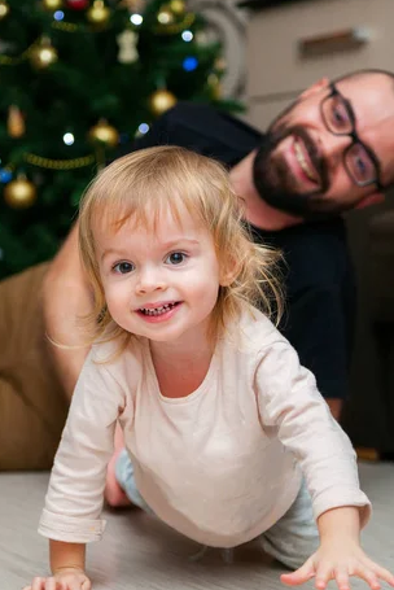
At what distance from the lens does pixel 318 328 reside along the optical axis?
135 centimetres

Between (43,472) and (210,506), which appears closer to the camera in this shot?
(210,506)

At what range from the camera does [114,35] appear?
2540 millimetres

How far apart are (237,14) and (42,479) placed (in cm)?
214

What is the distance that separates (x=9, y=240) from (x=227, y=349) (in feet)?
5.30

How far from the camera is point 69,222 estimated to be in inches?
99.0

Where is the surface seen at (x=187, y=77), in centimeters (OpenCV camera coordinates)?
(-3, -58, 257)

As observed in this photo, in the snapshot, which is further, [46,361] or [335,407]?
[46,361]

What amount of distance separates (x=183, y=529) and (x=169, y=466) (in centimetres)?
12

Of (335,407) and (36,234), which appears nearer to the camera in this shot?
(335,407)

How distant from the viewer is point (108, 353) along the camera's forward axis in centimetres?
99

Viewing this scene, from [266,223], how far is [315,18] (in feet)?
4.15

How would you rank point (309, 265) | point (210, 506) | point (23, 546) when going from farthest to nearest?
point (309, 265) → point (23, 546) → point (210, 506)

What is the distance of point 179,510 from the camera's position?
3.30 ft

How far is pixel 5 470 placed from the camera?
5.34 feet

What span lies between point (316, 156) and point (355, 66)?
112 cm

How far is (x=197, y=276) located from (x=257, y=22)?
1966 mm

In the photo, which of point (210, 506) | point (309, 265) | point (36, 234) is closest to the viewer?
point (210, 506)

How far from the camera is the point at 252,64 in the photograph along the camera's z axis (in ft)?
9.00

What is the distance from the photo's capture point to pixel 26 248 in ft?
8.31

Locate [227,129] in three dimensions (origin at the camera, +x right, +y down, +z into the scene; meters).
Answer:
(0.05, -0.29, 1.67)

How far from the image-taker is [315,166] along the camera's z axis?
1398mm

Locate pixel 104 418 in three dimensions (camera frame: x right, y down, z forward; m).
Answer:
(-0.09, 0.13, 0.97)
